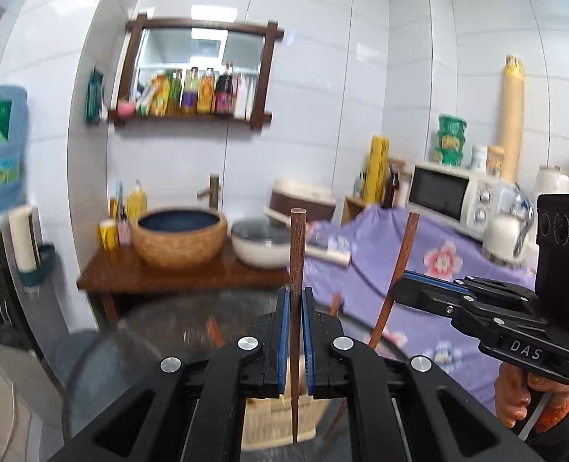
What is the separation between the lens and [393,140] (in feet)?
4.18

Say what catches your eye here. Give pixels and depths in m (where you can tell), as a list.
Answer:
- pale wooden box [275,421]: 0.266 m
- brown chopstick [298,266]: 0.117 m
- round glass table [166,331]

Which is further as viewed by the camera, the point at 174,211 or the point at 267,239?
the point at 174,211

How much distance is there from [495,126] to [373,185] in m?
0.76

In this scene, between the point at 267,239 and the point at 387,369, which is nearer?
the point at 387,369

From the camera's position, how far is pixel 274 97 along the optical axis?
1111 millimetres

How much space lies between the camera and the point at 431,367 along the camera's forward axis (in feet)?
0.20

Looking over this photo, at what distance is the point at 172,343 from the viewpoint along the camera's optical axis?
507mm

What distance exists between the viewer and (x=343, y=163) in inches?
53.31

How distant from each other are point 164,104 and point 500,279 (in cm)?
140.4

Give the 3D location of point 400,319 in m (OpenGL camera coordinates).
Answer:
(0.403, -0.311, -0.774)

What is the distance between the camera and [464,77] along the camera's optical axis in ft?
3.07

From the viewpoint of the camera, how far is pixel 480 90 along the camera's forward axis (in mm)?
858

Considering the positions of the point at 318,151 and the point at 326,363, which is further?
the point at 318,151

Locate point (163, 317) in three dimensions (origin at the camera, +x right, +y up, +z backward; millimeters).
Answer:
(-325, -231, -586)

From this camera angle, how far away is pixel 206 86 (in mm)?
918

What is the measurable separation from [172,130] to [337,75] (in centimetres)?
90.6

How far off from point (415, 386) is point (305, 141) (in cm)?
129.4
